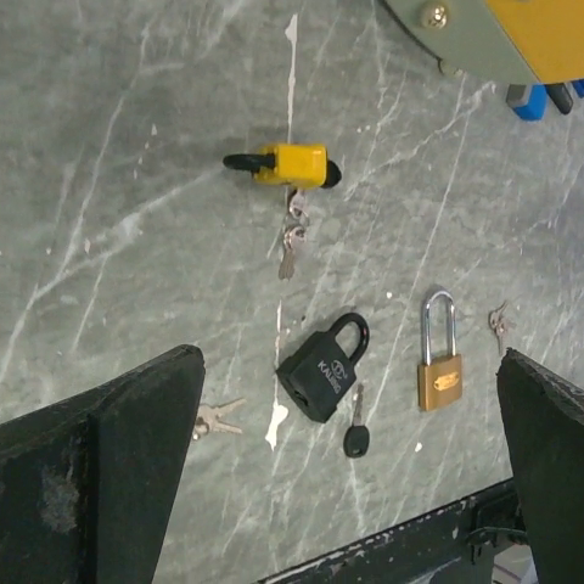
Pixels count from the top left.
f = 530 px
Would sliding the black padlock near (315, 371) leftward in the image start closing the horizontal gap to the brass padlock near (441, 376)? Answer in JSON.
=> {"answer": "no"}
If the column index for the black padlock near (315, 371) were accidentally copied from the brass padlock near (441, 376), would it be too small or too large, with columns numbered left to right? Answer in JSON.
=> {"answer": "too large"}
